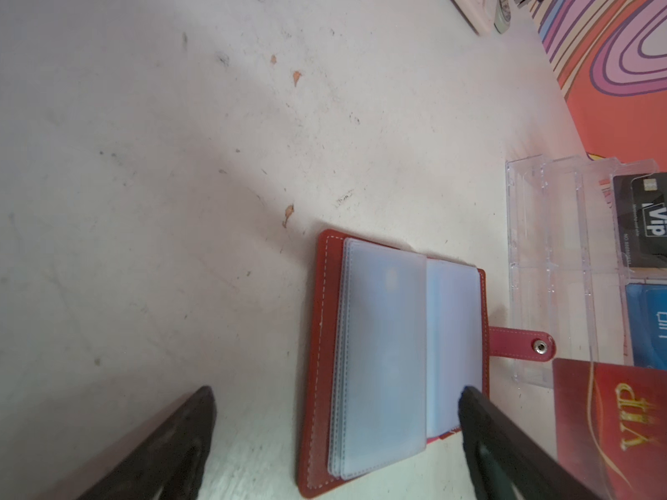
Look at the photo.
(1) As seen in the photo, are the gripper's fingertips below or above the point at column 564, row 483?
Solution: above
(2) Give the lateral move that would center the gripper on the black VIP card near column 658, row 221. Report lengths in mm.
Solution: right 294 mm
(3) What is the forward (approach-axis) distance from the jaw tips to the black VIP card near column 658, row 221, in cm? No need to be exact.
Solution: 17 cm
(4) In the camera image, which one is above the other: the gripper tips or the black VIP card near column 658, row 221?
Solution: the black VIP card near column 658, row 221
